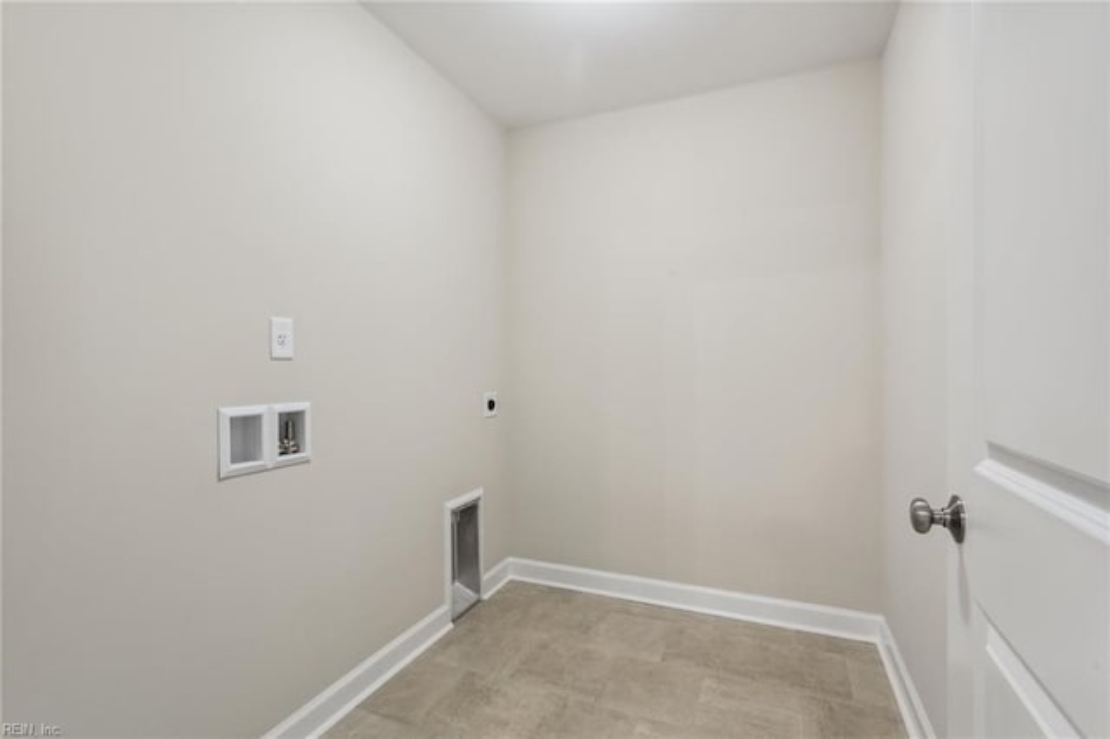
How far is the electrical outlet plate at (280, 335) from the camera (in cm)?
156.9
